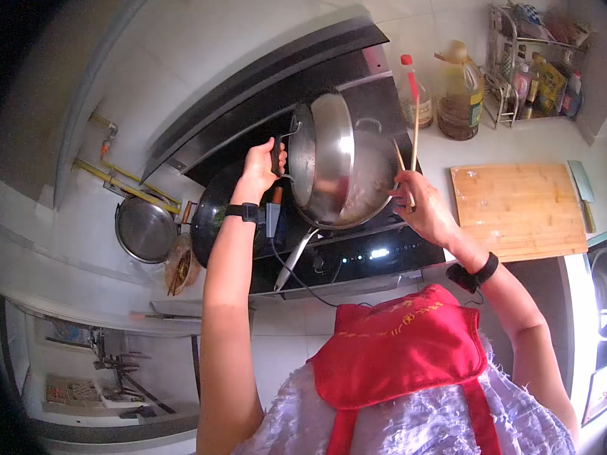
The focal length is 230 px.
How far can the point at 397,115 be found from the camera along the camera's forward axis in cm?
64.2

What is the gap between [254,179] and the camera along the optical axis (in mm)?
438

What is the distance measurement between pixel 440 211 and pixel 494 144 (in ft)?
1.761

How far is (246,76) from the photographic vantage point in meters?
0.529

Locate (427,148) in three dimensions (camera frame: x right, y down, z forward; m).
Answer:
(0.413, -0.276, 0.682)

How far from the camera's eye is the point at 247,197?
0.423 meters

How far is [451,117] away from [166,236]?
4.509ft

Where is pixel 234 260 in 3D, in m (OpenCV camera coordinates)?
(-0.113, 0.052, 0.369)

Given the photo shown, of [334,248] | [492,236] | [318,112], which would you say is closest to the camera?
[318,112]

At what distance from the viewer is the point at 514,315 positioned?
9.64 inches

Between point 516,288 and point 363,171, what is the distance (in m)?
0.502

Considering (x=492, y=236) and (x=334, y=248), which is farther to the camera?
(x=334, y=248)

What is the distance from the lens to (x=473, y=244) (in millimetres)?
311

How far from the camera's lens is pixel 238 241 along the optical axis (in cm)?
38.6

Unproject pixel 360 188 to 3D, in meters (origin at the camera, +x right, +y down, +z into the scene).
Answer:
(0.159, -0.112, 0.645)

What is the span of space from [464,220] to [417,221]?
0.320 m

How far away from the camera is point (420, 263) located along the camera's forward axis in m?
0.631

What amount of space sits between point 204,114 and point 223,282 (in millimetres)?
562

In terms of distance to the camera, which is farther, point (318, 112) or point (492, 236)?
point (492, 236)

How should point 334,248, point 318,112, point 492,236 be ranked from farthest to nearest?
1. point 334,248
2. point 492,236
3. point 318,112

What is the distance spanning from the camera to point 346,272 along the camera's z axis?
722mm

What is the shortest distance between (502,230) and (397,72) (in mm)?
587
